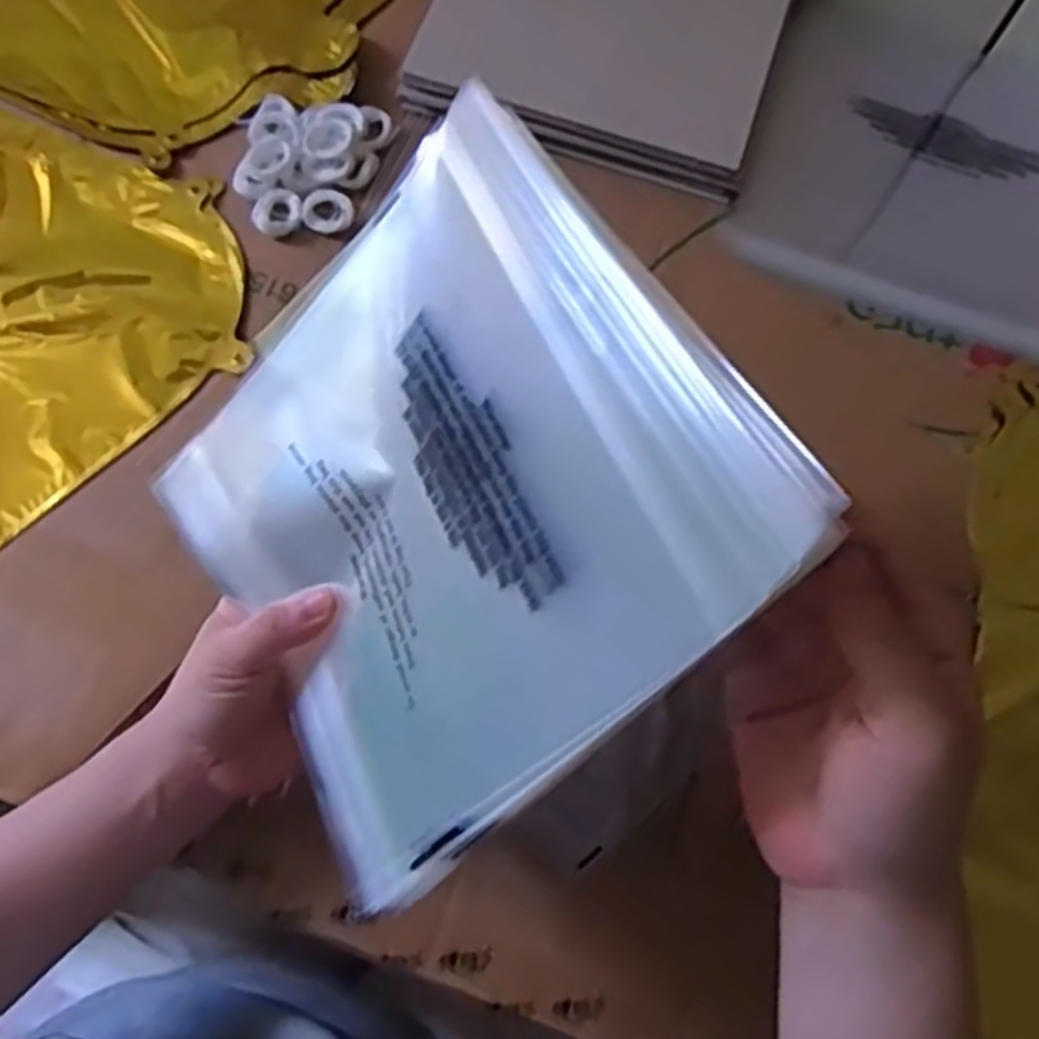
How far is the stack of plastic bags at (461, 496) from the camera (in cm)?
33.4
